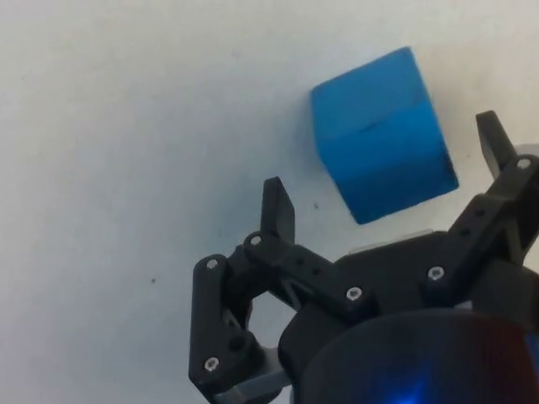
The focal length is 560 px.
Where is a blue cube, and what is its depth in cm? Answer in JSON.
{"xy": [382, 136], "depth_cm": 22.7}
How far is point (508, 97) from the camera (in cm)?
27.6
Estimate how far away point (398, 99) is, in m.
0.23
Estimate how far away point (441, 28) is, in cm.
25.2
